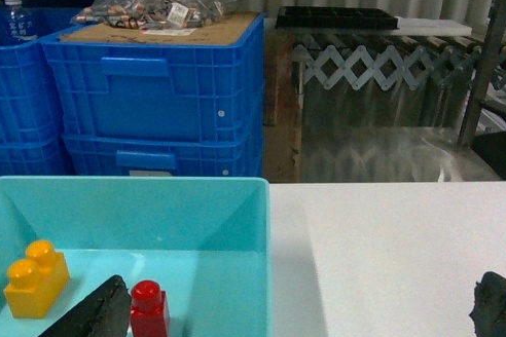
<question>Where should a robot be, right or left of the small red plastic block located at (148, 312), to pull it away from the side edge of the picture it's nearest?</question>
<answer>right</answer>
<question>Which border of the frame, left or right, lies nearest the small red plastic block located at (148, 312)?</question>
<answer>left</answer>
